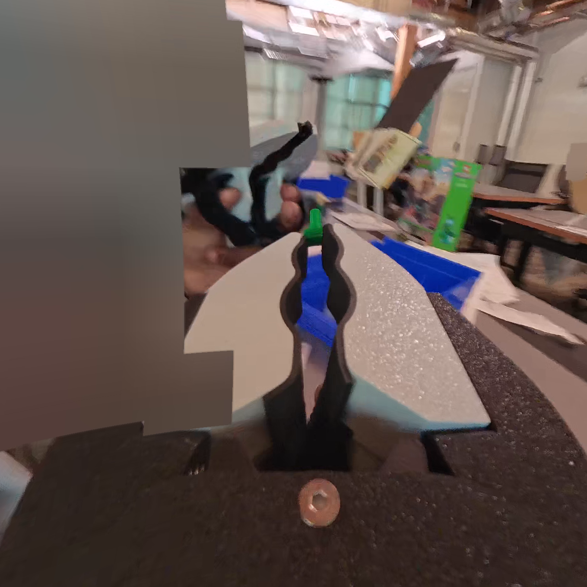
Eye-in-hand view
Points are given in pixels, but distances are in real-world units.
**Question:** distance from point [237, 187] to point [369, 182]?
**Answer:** Around 995 mm

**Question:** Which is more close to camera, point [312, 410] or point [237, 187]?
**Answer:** Point [237, 187]

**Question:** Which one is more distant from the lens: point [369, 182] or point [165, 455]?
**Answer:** Point [369, 182]

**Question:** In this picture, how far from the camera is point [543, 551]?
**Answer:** Around 46 mm

